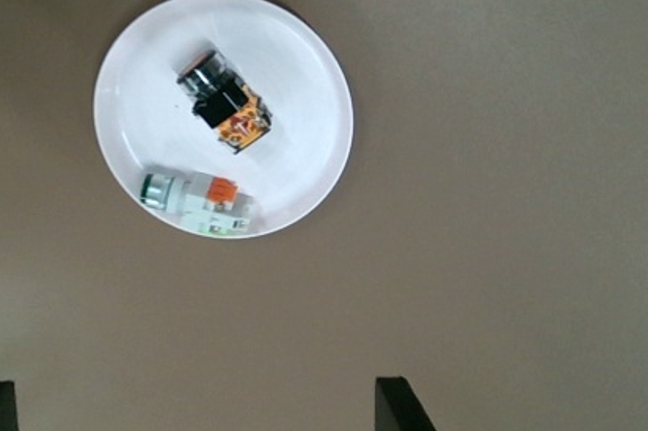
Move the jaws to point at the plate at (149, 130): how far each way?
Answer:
0.050 m left and 0.054 m up
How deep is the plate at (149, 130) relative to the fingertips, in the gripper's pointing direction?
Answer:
0.297 m
